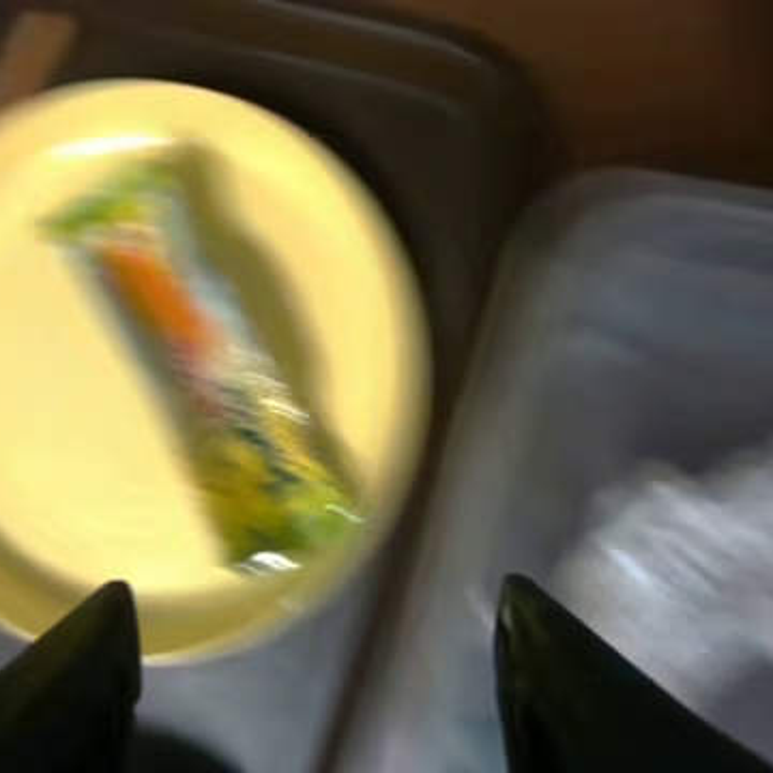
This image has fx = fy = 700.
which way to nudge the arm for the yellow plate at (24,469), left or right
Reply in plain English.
For alignment with the yellow plate at (24,469), the direction of travel is left.

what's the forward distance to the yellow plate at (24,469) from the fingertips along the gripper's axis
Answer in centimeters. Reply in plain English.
Looking down the gripper's axis, the fingertips are behind the yellow plate at (24,469) by 13.9 cm.

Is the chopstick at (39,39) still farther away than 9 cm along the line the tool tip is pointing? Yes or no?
yes

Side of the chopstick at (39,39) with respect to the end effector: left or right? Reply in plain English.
The lateral correction needed for the chopstick at (39,39) is to the left.

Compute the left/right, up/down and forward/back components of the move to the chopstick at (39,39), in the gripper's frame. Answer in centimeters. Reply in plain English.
The fingertips will meet the chopstick at (39,39) after a gripper-frame move of 9.6 cm to the left, 8.0 cm up and 20.6 cm forward.

